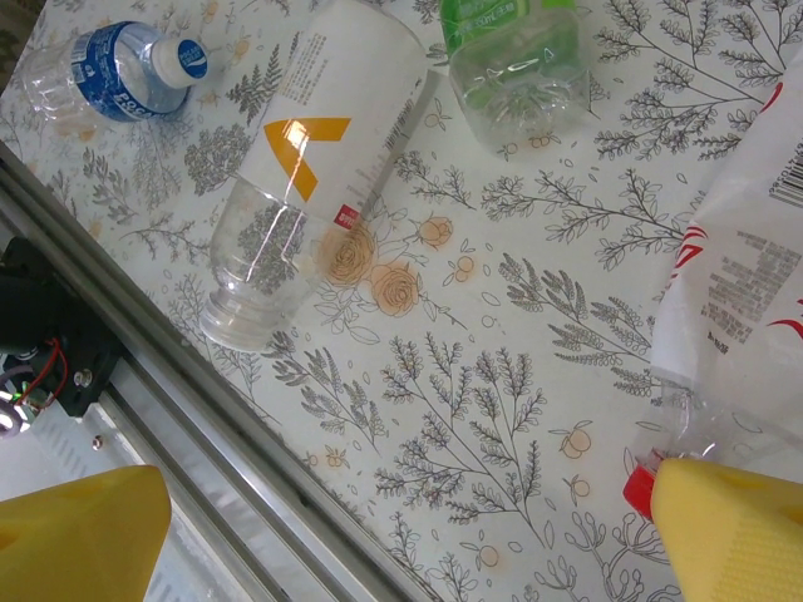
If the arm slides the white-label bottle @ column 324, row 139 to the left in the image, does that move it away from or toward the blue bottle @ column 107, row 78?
toward
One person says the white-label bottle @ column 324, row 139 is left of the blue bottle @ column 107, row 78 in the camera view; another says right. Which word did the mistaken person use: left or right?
left
